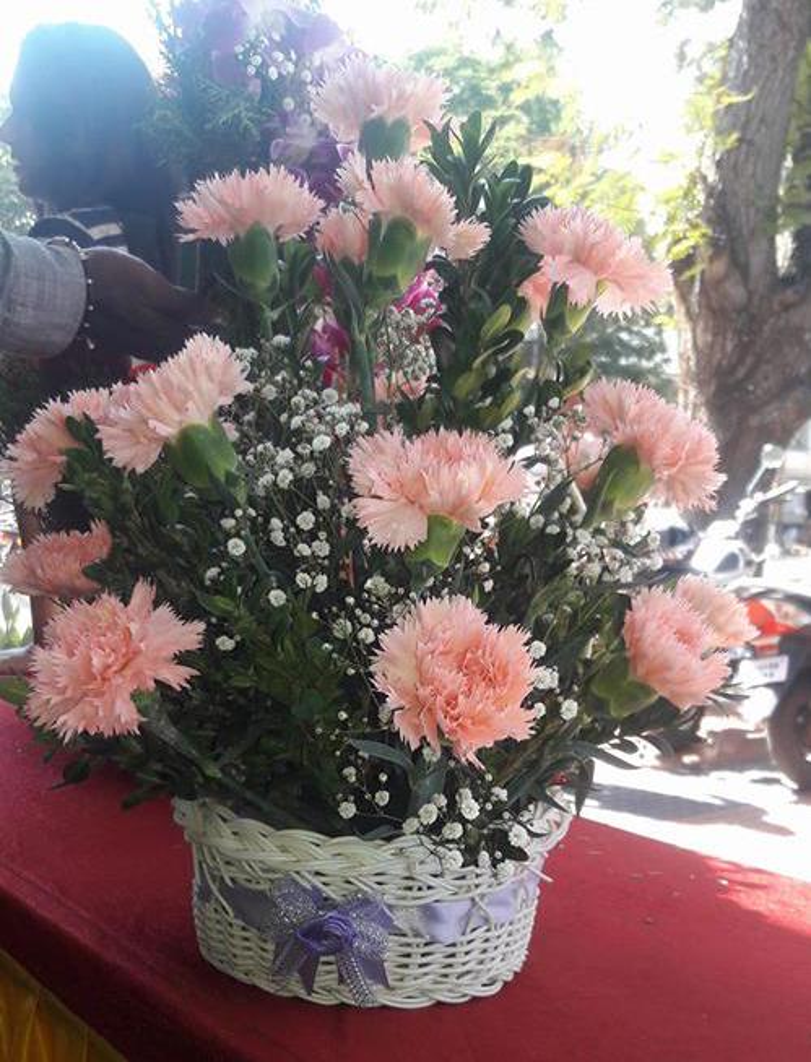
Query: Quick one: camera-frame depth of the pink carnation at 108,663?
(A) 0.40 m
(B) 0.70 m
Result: B
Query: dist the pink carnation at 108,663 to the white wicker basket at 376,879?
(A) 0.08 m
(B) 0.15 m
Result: B
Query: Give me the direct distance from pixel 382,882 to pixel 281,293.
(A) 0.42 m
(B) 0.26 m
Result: B
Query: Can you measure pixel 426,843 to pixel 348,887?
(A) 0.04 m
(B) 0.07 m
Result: A
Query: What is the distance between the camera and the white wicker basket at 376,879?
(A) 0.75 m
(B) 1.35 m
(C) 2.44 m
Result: A
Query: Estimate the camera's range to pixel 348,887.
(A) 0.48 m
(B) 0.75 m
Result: B
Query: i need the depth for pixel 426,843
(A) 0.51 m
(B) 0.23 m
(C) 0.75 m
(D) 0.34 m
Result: C
